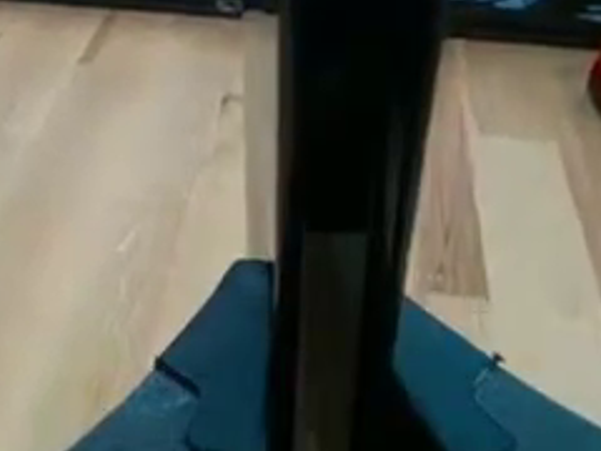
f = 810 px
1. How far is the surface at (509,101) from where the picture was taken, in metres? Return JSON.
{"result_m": 0.46}
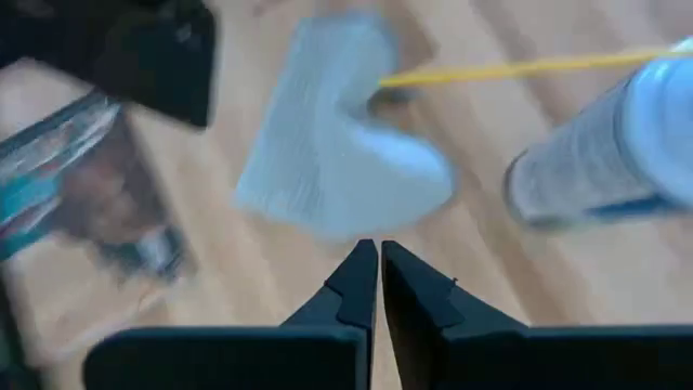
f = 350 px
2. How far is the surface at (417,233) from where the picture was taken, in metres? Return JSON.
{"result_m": 0.29}
